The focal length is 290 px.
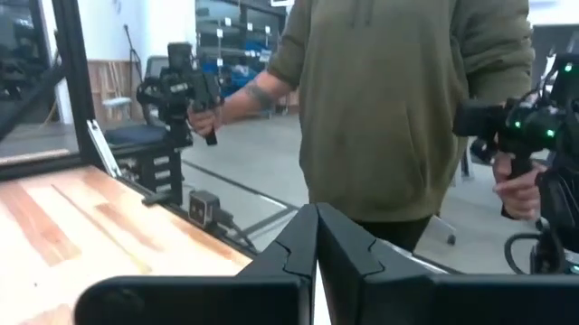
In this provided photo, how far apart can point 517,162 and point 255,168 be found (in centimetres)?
291.3

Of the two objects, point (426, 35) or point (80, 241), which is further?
point (426, 35)

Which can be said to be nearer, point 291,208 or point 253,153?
point 291,208

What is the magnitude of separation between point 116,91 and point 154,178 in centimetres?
420.1

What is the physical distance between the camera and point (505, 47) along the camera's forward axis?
47.9cm

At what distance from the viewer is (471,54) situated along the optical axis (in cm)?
50.8

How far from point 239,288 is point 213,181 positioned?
9.562 ft

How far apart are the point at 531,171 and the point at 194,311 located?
45.7cm

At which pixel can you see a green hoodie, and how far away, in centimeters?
(408, 107), 53.1 centimeters

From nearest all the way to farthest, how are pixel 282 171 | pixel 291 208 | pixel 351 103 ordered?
pixel 351 103, pixel 291 208, pixel 282 171

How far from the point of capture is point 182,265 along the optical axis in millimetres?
366

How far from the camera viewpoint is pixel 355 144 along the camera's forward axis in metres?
0.586

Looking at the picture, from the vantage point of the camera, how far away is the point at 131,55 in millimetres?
4266

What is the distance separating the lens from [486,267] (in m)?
1.625

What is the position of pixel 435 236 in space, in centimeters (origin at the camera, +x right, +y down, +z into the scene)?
(94.8, 46.7, 192.1)

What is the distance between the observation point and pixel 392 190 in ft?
1.949

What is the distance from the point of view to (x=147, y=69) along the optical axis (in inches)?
89.07

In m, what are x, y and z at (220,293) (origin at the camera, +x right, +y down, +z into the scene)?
(-0.009, 0.015, 0.035)
